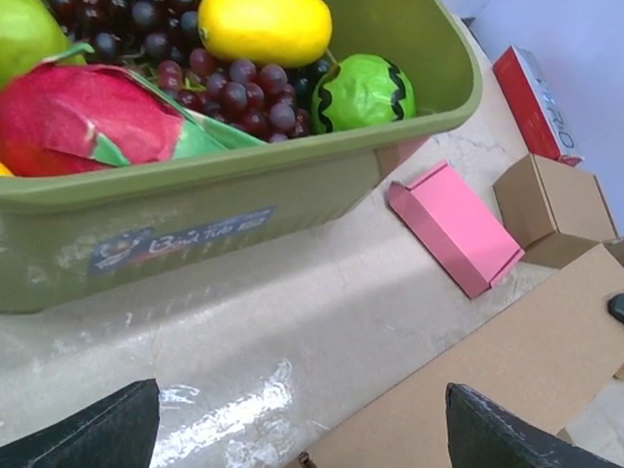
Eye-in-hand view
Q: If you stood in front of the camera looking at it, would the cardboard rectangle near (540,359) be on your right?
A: No
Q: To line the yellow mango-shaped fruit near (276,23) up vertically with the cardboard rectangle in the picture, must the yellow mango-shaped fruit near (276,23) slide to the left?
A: No
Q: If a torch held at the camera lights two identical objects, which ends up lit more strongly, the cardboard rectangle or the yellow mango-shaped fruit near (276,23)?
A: The cardboard rectangle
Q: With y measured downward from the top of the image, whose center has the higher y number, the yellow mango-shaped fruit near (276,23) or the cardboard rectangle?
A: The cardboard rectangle
